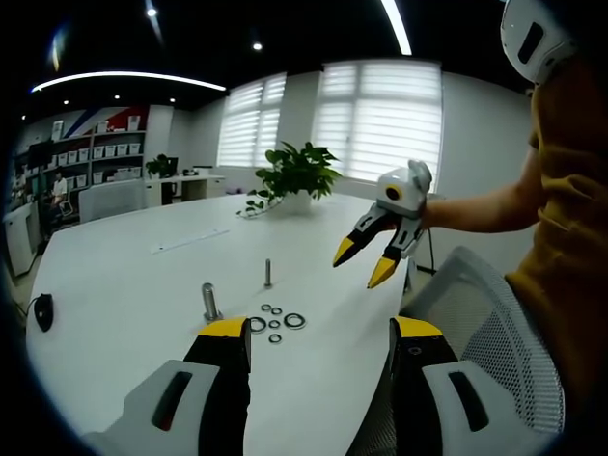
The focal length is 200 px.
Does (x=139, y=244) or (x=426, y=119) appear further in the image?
(x=426, y=119)

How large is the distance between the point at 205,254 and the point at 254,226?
29.3 cm

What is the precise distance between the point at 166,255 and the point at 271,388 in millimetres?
431

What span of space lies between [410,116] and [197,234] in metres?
2.388

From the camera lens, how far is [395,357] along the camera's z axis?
0.242 ft

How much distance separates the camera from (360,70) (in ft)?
6.637

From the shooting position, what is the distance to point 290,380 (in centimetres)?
19.7

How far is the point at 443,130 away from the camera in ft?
5.379

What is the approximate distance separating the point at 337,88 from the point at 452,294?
283.1 cm

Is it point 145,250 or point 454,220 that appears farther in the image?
point 145,250

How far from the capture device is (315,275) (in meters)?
0.460

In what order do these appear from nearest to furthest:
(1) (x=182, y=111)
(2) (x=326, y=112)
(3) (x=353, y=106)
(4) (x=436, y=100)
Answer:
(4) (x=436, y=100) → (3) (x=353, y=106) → (2) (x=326, y=112) → (1) (x=182, y=111)

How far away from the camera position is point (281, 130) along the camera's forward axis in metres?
2.809

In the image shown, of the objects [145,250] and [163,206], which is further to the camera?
[163,206]

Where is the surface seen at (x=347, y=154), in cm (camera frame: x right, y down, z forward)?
(53.7, -91.2, 237.9)

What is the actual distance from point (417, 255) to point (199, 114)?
17.379ft

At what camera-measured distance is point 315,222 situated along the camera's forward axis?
91.3cm

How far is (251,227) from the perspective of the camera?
2.450ft

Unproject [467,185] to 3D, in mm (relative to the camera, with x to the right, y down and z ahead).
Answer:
(1699, -456, 1600)

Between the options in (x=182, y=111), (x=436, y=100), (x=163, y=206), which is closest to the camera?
(x=163, y=206)

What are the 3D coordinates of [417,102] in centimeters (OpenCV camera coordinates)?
(128.3, -146.3, 176.4)

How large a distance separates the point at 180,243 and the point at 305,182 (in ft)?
2.190

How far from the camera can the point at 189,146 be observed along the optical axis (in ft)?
14.038
